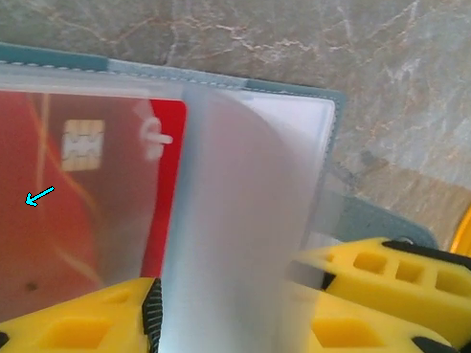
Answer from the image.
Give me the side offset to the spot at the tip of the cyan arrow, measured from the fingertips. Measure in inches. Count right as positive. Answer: -1.4
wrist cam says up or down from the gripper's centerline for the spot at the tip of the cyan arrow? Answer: up
